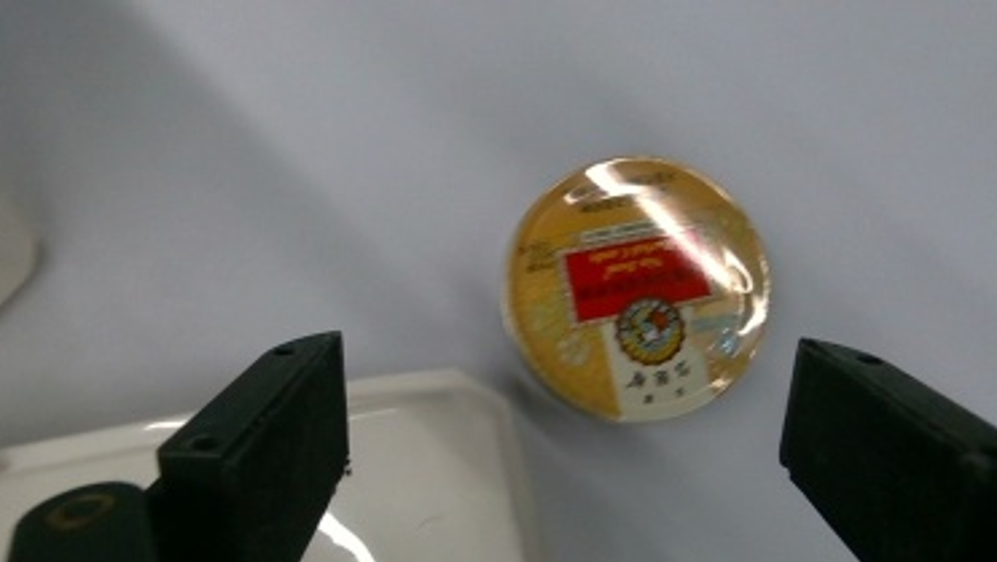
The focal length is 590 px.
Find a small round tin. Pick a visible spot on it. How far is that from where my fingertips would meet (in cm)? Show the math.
Where the fingertips would meet: pixel (553, 356), depth: about 11.2 cm
Small round tin: pixel (635, 294), depth: about 15.4 cm
Forward = object depth - fingertip depth = 15.4 - 11.2 = 4.2 cm
Right of the fingertips: about 2.5 cm
Down from the fingertips: about -1.4 cm
Distance = sqrt(forward^2 + right^2 + down^2) = sqrt(4.2^2 + 2.5^2 + (-1.4)^2) = 5.1 cm
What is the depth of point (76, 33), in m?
0.173
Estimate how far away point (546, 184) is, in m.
0.177
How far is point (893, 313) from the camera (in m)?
0.177
